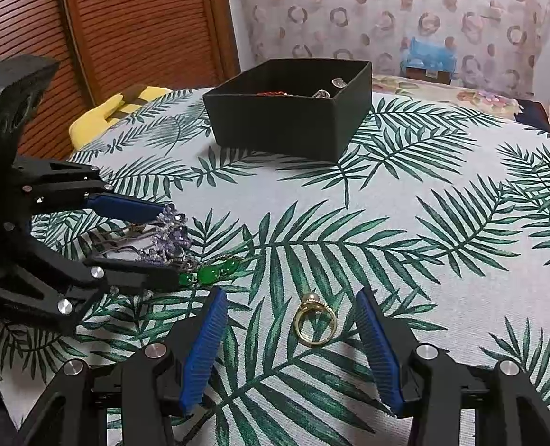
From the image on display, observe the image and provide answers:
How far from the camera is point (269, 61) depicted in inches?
12.38

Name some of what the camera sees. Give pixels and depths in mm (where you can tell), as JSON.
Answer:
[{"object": "gold ring", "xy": [315, 320]}, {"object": "yellow cushion", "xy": [102, 116], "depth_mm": 632}, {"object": "green leaf cloth", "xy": [482, 234], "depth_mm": 154}]

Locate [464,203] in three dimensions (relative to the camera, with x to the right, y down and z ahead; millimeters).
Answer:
(134, -14, 176)

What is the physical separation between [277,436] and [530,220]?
0.213 metres

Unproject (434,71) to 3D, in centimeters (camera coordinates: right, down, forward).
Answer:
(99.7, -96.6, 146.9)

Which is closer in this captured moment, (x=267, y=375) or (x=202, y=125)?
(x=267, y=375)

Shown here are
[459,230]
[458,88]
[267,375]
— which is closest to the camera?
[267,375]

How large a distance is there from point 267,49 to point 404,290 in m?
2.407

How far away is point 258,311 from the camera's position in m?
0.147

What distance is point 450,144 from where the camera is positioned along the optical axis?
0.229 meters

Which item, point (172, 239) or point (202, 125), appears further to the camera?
point (202, 125)

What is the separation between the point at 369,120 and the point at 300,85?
96mm

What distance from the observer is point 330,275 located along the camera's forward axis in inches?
6.13

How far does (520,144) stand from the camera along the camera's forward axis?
21.7 centimetres

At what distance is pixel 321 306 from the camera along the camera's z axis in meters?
0.142

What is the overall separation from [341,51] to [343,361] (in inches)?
86.87

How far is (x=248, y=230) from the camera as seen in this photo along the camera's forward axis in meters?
0.192

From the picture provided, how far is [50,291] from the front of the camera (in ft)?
0.330
